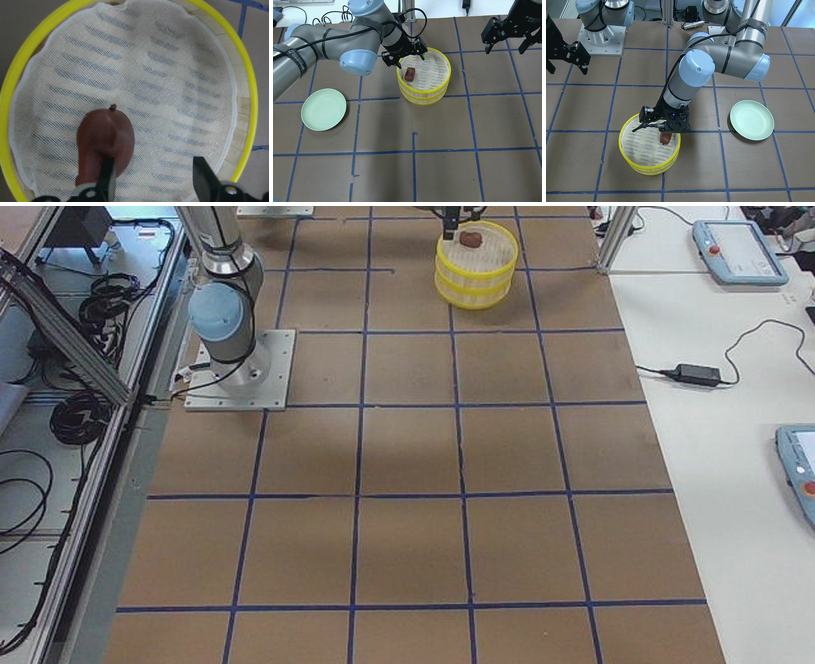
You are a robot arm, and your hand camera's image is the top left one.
### Euclidean distance, fingertips → the bun at column 104, row 142? In inches, please. Return JSON.
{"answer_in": 1.6}

